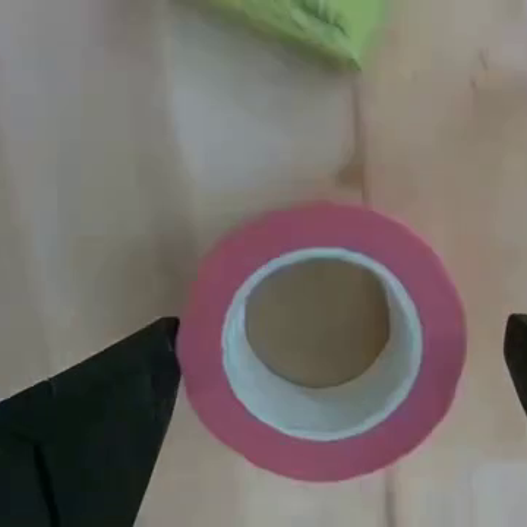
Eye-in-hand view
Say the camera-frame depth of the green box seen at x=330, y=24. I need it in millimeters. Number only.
106

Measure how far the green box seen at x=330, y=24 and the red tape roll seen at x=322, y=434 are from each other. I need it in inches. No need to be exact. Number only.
4

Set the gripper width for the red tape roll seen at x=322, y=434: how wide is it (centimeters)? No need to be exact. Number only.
6

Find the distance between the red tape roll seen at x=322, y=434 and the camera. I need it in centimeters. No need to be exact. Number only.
11

